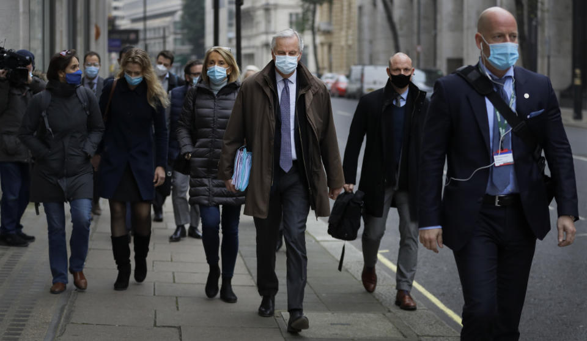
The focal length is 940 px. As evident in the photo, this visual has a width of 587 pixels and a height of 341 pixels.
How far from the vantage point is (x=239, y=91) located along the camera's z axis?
6047mm

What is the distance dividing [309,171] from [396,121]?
1241mm

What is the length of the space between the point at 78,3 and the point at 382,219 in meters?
18.8

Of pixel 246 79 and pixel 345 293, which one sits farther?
pixel 345 293

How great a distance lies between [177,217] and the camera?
9562mm

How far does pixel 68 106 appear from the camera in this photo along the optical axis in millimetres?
6637

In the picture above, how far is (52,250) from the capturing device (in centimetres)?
664

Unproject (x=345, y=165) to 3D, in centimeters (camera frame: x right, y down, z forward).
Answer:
(38, -4, 704)

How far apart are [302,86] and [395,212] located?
261 inches

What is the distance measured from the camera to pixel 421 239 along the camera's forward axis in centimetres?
430

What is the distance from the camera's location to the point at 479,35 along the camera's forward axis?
14.3 ft

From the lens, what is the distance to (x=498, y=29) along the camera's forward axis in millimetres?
4254

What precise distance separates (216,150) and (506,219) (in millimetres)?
2897

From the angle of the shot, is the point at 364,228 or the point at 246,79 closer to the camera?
the point at 246,79

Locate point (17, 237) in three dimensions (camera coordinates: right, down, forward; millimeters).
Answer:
(-2554, 617, 8742)

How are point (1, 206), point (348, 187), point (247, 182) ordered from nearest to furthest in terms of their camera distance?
point (247, 182) → point (348, 187) → point (1, 206)

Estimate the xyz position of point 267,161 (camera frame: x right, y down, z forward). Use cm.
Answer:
(-16, -6, 583)

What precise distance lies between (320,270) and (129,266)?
6.04ft

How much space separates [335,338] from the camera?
5.73 metres

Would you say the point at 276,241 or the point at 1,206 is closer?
the point at 276,241

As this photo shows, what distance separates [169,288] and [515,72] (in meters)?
3.60

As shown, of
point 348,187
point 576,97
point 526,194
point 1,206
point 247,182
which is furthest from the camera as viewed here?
point 576,97

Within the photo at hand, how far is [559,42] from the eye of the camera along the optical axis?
38719 mm
